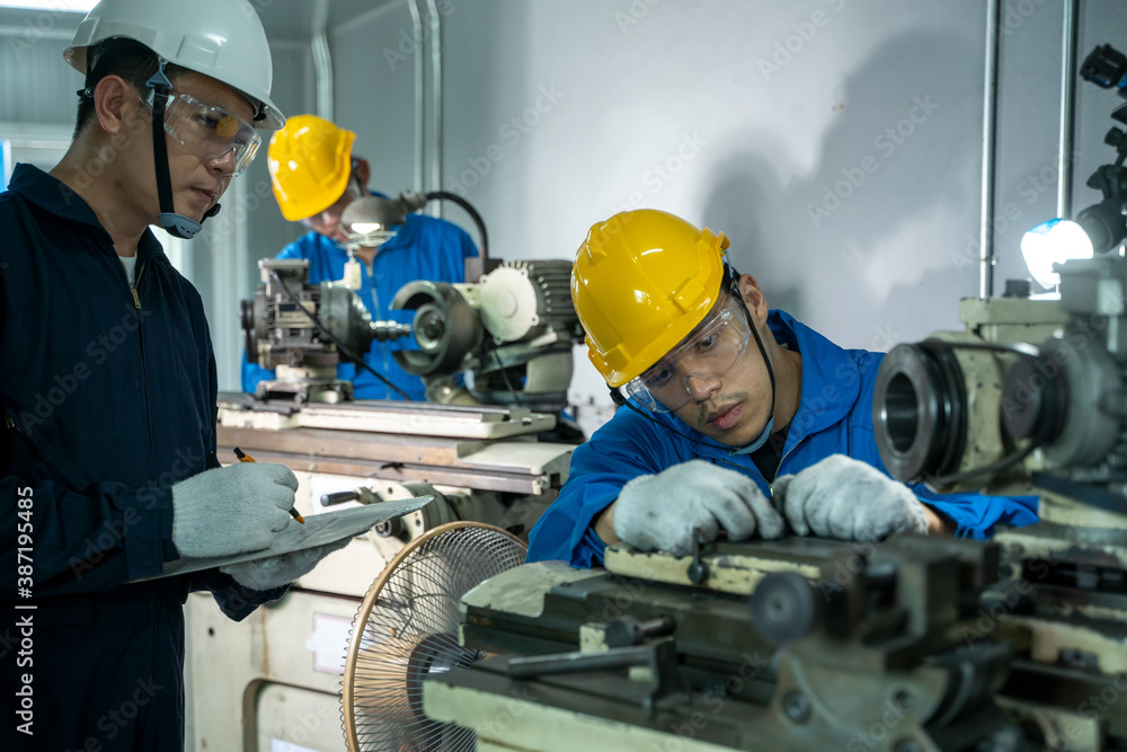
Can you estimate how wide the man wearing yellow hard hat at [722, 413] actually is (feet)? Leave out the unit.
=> 1.2
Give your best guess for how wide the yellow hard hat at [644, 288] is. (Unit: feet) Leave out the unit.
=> 0.7
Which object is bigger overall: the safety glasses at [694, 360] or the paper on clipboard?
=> paper on clipboard
